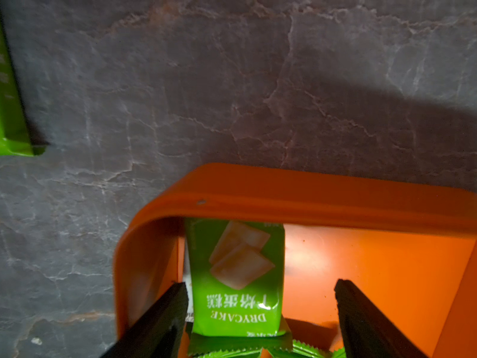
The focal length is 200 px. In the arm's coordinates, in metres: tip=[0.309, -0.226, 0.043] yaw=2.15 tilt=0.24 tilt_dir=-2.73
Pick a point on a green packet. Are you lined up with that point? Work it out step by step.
Green packet: at (235, 250)
Where the gripper would land: (262, 290)
Offset right in the picture ~ -0.012 m
Offset up in the picture ~ 0.020 m
Picture right, in the arm's axes = (cos(yaw), sin(yaw)) = (cos(2.15), sin(2.15)) = (-0.547, 0.837)
Picture up, in the arm's axes = (-sin(yaw), cos(yaw)) = (-0.837, -0.547)
Move = offset right * picture right + offset up * picture up = -0.012 * (-0.547, 0.837) + 0.020 * (-0.837, -0.547) = (-0.010, -0.021) m
Target = tip + move = (0.309, -0.226) + (-0.010, -0.021) = (0.299, -0.247) m
Length of the move = sqrt((-0.010)**2 + (-0.021)**2) = 0.023 m
Lined up (within 0.02 m)? 0.023 >= 0.02, so no
